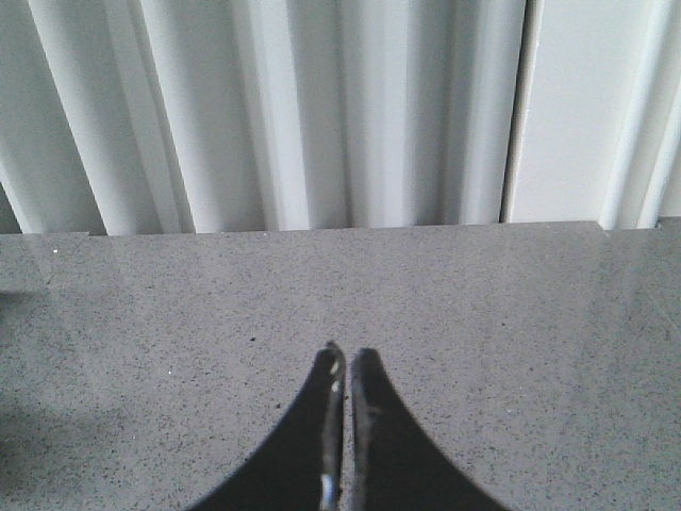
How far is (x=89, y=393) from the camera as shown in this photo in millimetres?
480

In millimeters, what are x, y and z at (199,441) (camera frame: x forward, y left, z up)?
(430, 119, -161)

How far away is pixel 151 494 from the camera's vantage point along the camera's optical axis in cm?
39.3

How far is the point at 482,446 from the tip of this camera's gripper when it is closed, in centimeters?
33.8

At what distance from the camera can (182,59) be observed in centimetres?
59.6

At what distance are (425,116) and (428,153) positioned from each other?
0.164 ft

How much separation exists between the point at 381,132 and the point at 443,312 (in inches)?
9.29

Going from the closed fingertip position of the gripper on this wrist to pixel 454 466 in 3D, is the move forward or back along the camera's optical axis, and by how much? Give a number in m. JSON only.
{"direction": "back", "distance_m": 0.046}

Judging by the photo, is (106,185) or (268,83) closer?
(268,83)

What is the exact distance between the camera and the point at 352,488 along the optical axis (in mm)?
98

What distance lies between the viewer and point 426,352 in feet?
1.635

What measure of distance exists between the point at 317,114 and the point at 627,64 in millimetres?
347

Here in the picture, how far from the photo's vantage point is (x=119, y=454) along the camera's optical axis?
0.424 metres

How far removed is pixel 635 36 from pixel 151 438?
61.4cm

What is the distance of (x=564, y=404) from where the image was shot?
1.447ft

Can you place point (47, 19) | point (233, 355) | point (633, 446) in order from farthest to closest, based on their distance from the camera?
point (47, 19), point (233, 355), point (633, 446)

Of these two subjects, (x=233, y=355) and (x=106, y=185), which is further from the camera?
(x=106, y=185)

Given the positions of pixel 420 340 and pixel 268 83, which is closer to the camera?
pixel 420 340

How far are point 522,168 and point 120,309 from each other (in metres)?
0.501

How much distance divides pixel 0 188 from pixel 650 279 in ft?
2.651

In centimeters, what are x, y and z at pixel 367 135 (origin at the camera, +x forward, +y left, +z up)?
(64.6, -2.9, 13.5)

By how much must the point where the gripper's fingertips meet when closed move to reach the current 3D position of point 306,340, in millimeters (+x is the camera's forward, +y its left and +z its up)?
(406, 38, -65)

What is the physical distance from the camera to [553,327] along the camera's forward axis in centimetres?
51.9

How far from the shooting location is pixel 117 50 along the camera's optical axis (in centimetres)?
60.5

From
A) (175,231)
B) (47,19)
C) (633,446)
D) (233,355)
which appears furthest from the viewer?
(175,231)

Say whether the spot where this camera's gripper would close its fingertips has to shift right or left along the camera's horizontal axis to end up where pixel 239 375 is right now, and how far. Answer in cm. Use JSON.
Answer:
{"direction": "left", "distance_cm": 9.8}

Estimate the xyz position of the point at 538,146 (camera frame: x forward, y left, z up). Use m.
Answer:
(0.628, -0.233, 0.117)
